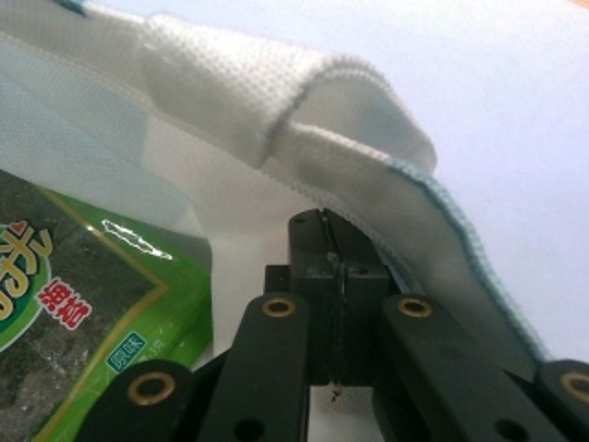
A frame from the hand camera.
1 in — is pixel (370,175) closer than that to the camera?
no
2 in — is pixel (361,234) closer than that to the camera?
no
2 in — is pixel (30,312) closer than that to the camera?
no
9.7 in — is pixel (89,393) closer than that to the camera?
yes
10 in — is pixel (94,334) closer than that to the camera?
yes
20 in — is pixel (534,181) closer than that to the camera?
yes
